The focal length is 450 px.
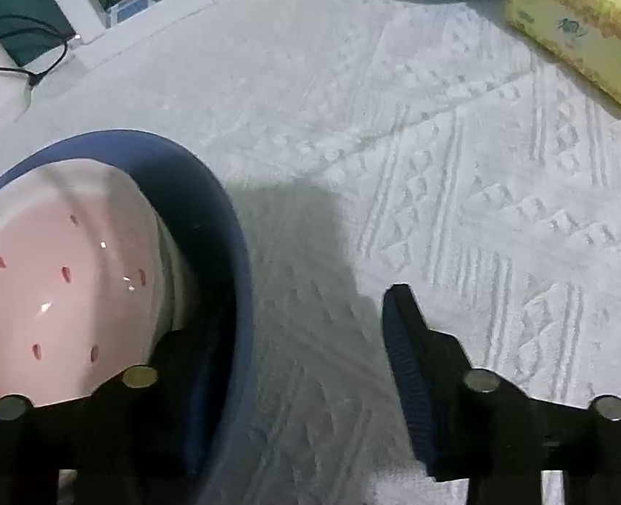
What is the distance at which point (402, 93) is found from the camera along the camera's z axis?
0.23 metres

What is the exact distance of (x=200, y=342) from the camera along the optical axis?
9.4 centimetres

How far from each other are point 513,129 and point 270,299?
0.14 metres

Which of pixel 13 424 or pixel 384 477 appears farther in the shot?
pixel 384 477

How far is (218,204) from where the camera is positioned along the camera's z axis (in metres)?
0.12

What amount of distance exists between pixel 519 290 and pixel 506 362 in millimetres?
30

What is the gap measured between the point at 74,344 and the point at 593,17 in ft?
0.91

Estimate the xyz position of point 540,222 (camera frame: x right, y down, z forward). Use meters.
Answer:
(0.097, -0.010, 0.172)

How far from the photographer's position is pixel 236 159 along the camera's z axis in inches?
9.56

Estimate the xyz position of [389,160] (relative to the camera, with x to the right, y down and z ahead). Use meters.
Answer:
(0.039, -0.044, 0.212)

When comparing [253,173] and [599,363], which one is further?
[253,173]

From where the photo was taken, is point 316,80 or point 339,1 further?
point 339,1

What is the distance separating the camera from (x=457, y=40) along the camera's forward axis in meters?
0.24

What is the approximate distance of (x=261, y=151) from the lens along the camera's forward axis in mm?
241

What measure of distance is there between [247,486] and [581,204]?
0.18 m

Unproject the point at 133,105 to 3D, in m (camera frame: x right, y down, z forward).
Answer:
(-0.135, -0.107, 0.305)

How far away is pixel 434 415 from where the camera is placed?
7.7 centimetres

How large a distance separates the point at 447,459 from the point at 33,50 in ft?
1.78

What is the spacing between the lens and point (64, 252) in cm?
15.8

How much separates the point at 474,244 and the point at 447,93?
9.5 cm

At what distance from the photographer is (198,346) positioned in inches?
3.66

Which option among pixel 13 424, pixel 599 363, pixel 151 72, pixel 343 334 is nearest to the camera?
pixel 13 424

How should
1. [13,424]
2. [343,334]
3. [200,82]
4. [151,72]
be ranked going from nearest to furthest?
[13,424]
[343,334]
[200,82]
[151,72]
